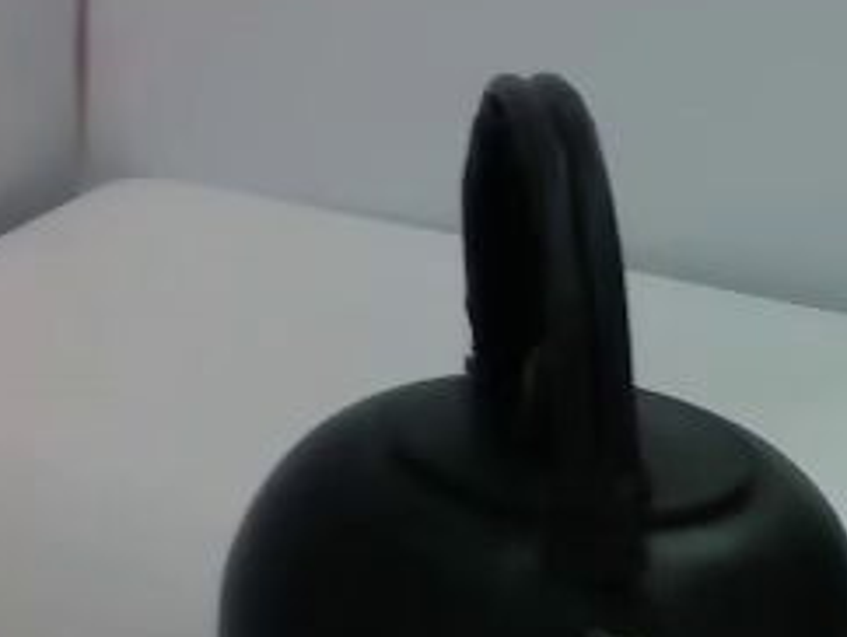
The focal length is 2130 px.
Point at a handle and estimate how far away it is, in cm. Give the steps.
Position in the image: (547, 295)
Endpoints: (525, 83), (569, 564)
Size in the image = sqrt((569 - 525)^2 + (564 - 83)^2) = 483 px
Actual size: about 8.8 cm
Depth = focal length * actual size / size in the image = 2130 * 8.8 / 483 = 38.8 cm
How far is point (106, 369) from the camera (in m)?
0.66
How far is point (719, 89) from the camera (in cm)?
79.2
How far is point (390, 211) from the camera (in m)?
0.84
